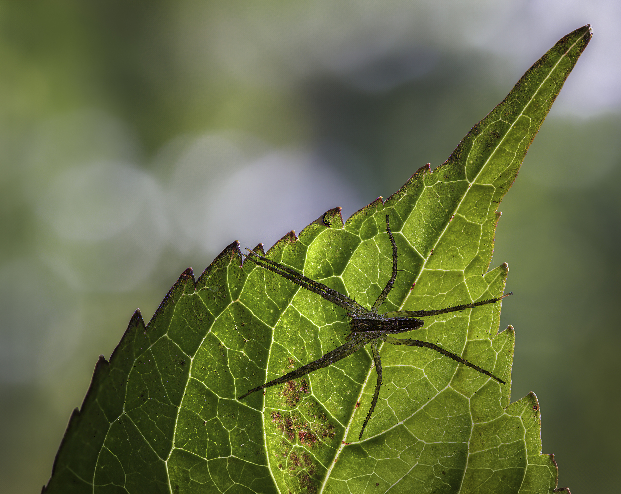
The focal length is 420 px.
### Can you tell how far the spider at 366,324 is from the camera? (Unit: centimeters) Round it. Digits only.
5

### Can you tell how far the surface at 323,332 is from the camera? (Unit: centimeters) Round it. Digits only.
5

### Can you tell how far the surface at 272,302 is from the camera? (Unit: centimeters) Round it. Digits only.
5

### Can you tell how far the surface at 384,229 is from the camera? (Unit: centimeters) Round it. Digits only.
5

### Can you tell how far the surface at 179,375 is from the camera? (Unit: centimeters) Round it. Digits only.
5

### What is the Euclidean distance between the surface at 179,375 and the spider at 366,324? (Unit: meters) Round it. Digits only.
0.02

